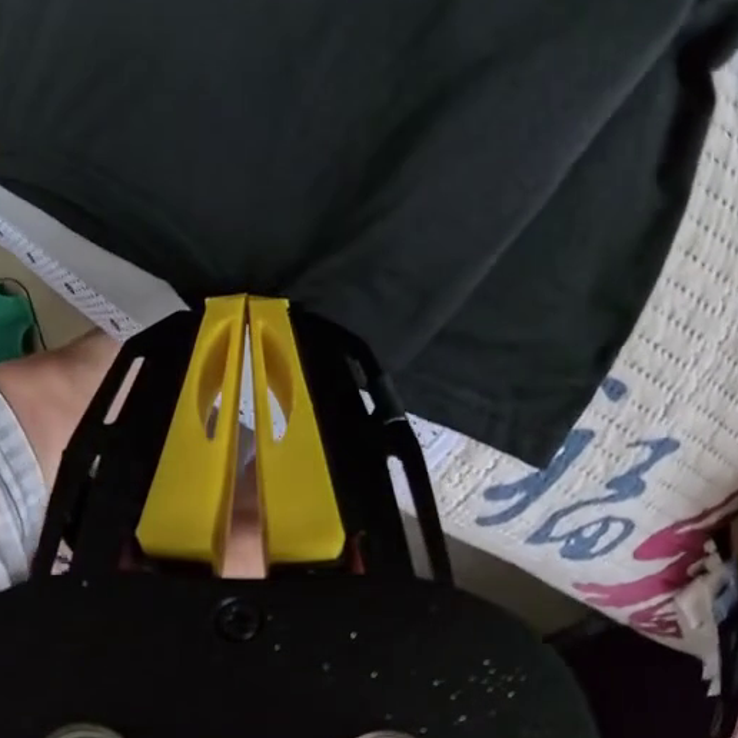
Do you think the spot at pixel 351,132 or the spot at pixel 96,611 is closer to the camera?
The spot at pixel 96,611.

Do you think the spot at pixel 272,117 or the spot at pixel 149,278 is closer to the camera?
The spot at pixel 272,117.

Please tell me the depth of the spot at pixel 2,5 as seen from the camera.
0.153 metres.

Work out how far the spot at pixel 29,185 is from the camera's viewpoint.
0.224 metres.

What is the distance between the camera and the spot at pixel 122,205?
0.217 metres.

